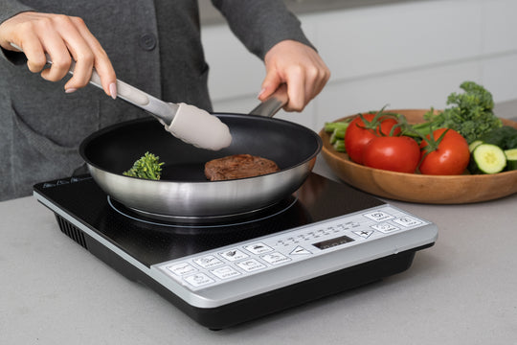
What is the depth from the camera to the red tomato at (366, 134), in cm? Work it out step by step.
Opposite edges: (393, 116), (352, 161)
Real size parallel to the image plane ≈ 8.8 cm
Size in pixels = sqrt((393 - 352)^2 + (161 - 116)^2) = 61 px
Focal length ≈ 1330 px
Depth = focal length * real size / size in pixels = 1330 * 8.8 / 61 = 191.9 cm
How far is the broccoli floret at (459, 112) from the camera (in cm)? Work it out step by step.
Opposite edges: (432, 128), (483, 86)
Real size parallel to the image plane ≈ 9.6 cm
Size in pixels = sqrt((483 - 432)^2 + (128 - 86)^2) = 66 px
Depth = focal length * real size / size in pixels = 1330 * 9.6 / 66 = 193.5 cm
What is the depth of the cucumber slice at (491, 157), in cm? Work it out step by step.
Opposite edges: (473, 158), (506, 159)
Real size parallel to the image plane ≈ 4.6 cm
Size in pixels = sqrt((506 - 473)^2 + (159 - 158)^2) = 33 px
Depth = focal length * real size / size in pixels = 1330 * 4.6 / 33 = 185.4 cm
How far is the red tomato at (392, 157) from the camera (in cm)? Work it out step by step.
Opposite edges: (364, 149), (420, 156)
Real size parallel to the image plane ≈ 7.8 cm
Size in pixels = sqrt((420 - 364)^2 + (156 - 149)^2) = 56 px
Depth = focal length * real size / size in pixels = 1330 * 7.8 / 56 = 185.2 cm
